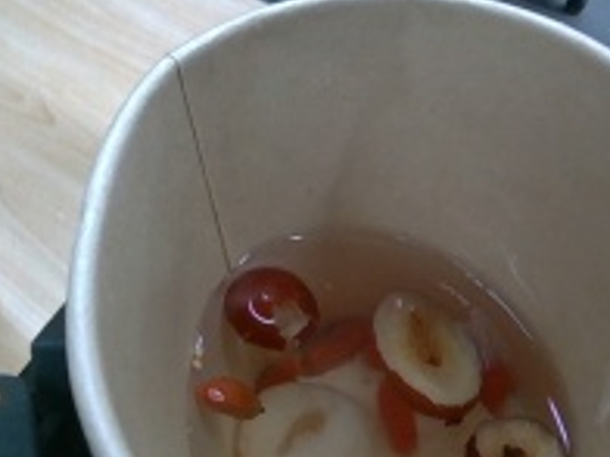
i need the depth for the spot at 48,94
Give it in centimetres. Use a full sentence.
From the viewpoint of this photo, the spot at 48,94 is 37.3 cm away.
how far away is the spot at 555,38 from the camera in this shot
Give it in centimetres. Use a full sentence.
The spot at 555,38 has a depth from the camera of 9.5 cm.
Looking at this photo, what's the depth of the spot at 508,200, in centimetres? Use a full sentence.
The spot at 508,200 sits 12.2 cm from the camera.
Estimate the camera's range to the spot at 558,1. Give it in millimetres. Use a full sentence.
The distance from the camera to the spot at 558,1 is 1879 mm.
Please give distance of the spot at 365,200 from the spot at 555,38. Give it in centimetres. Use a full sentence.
The estimated distance from the spot at 555,38 to the spot at 365,200 is 5.4 cm.
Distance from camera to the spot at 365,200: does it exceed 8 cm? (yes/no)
Yes.
